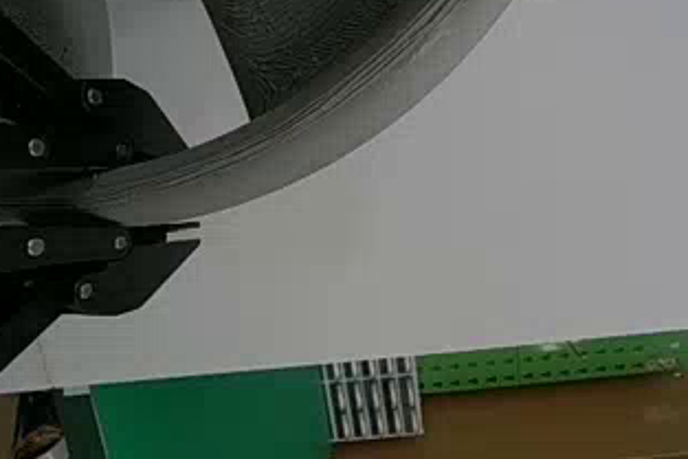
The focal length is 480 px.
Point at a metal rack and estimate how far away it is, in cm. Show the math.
Position in the image: (374, 398)
Endpoints: (329, 404), (418, 394)
Size in the image = √((418 − 329)² + (404 − 394)²) = 90 px
Actual size ≈ 21.8 cm
Distance from the camera = focal length × actual size ÷ size in the image = 480 × 21.8 ÷ 90 = 116.3 cm
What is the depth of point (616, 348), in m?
1.28
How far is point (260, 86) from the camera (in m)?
0.12
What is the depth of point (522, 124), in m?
0.30
